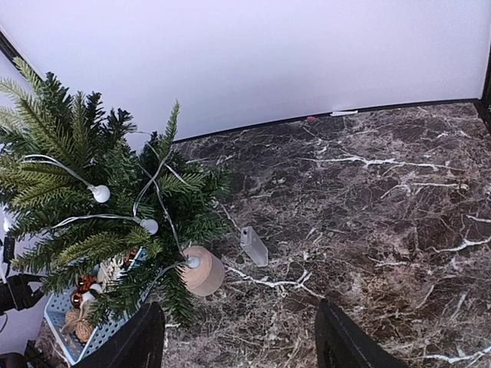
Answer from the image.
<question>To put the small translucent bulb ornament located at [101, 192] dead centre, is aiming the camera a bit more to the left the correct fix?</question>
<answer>Yes.</answer>
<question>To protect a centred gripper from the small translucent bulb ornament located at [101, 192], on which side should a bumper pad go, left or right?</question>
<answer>Left.</answer>
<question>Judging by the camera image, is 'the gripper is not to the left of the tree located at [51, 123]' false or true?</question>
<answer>True.</answer>
